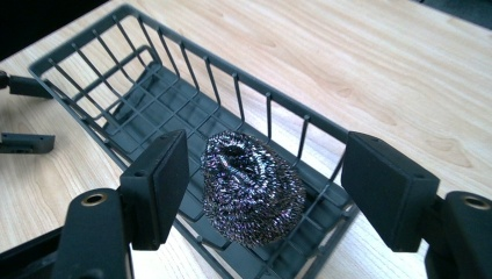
Question: in the frame, does the shiny steel-wool scouring ball sit left or right of the basket seen at (x=156, y=87)?
Options: right | left
Answer: right

Question: Which is it in the photo: is the shiny steel-wool scouring ball up or down from the basket seen at (x=156, y=87)?
Options: down | up
Answer: down

Question: Is the shiny steel-wool scouring ball closer to the camera than the basket seen at (x=156, y=87)? Answer closer if so, farther if not.
Options: farther | closer
Answer: closer

